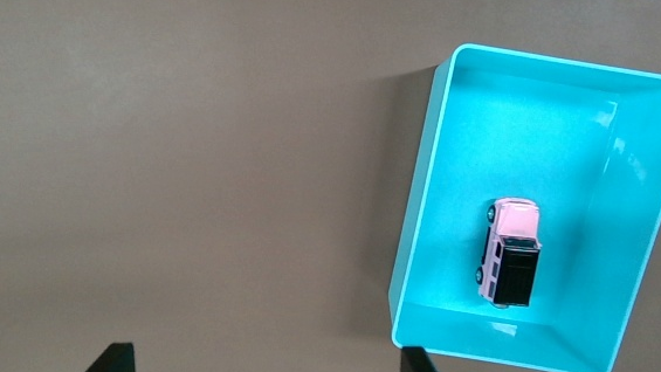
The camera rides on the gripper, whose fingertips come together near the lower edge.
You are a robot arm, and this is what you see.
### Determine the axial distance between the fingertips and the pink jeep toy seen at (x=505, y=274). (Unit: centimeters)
Still 34.2 cm.

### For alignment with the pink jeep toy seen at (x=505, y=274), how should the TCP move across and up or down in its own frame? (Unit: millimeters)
The gripper should go 247 mm to the right and 75 mm down.

